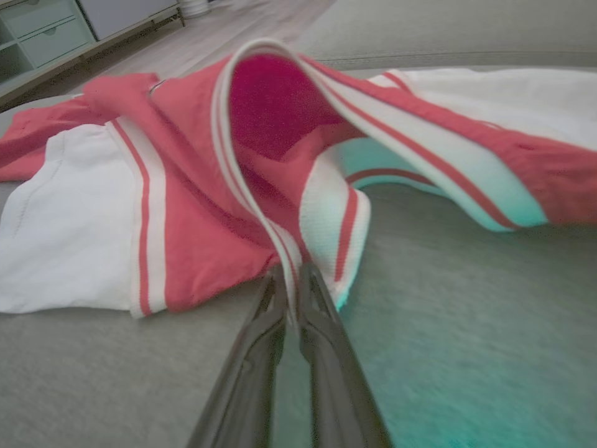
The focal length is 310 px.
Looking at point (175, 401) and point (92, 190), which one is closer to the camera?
point (175, 401)

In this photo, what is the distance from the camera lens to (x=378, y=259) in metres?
0.120

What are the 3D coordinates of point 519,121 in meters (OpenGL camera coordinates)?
(0.116, 0.053, -0.166)

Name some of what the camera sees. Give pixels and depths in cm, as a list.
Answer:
- low cabinet (41, 33): 163.2 cm

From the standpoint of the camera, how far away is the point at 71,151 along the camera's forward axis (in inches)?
7.78

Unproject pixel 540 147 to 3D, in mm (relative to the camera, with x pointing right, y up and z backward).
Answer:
(78, 25, -101)

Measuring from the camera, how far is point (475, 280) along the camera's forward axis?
4.26 inches

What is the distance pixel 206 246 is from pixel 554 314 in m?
0.125

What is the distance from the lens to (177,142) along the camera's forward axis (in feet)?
0.495

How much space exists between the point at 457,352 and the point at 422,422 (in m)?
0.024

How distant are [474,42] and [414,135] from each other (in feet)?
1.292

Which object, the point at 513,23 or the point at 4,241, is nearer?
the point at 4,241

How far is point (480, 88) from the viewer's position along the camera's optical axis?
0.604ft

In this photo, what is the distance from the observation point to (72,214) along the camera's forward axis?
158mm

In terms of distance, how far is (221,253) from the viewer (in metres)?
0.122

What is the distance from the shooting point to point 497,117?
16.9cm

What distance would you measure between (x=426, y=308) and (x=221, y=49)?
2.126 metres

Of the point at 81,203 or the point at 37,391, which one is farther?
the point at 81,203
